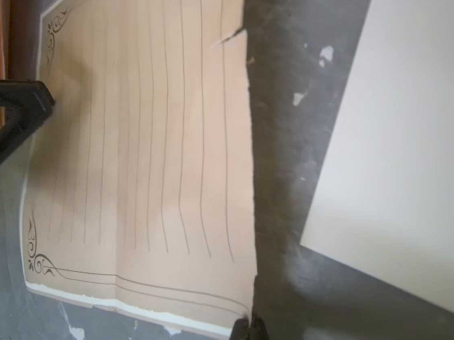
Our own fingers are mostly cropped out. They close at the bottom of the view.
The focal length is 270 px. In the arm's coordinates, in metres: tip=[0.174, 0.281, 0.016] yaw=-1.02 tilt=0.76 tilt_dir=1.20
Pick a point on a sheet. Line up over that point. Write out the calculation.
Sheet: at (136, 223)
Spot straight below the gripper: (258, 323)
Gap right in the picture ≈ -0.061 m
Gap up in the picture ≈ 0.034 m
Picture right, in the arm's axes = (cos(yaw), sin(yaw)) = (cos(-1.02), sin(-1.02)) = (0.523, -0.852)
Picture up, in the arm's axes = (-sin(yaw), cos(yaw)) = (0.852, 0.523)
Move = gap right × picture right + gap up × picture up = -0.061 × (0.523, -0.852) + 0.034 × (0.852, 0.523) = (-0.003, 0.070) m
Goal = tip + move = (0.174, 0.281) + (-0.003, 0.070) = (0.171, 0.351) m
Length of the move = √((-0.003)² + 0.070²) = 0.070 m
Lined up already (within 0.02 m)? 0.070 ≥ 0.02, so no
